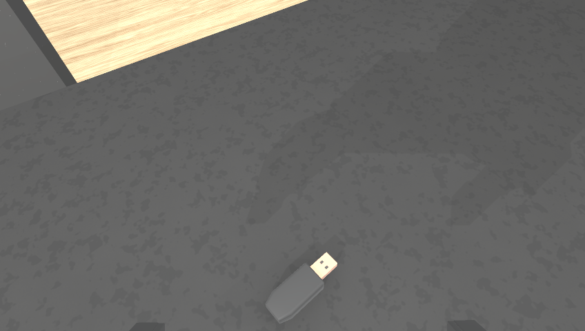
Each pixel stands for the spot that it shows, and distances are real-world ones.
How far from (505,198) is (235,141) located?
0.170 metres

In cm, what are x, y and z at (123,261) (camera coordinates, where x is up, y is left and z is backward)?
(-5.1, 9.0, -18.9)

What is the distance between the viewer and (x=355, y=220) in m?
0.202

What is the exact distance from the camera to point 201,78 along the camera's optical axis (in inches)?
10.68

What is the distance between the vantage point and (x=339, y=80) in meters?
0.269

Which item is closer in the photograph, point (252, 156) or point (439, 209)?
point (439, 209)

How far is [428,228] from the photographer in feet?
0.651

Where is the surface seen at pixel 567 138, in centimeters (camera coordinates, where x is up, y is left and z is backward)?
(1.8, -18.3, -23.5)

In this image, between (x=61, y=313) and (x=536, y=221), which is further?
(x=536, y=221)

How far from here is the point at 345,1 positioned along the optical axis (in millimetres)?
332

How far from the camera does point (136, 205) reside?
0.208 metres

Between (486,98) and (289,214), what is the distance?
0.171 metres

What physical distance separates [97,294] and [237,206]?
8.3 cm

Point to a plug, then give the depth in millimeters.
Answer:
(299, 289), 169 millimeters

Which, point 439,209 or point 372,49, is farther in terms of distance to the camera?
point 372,49

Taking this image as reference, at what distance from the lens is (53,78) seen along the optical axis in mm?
1055

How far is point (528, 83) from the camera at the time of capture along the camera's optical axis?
0.266 metres

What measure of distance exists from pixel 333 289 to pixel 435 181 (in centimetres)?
9.3
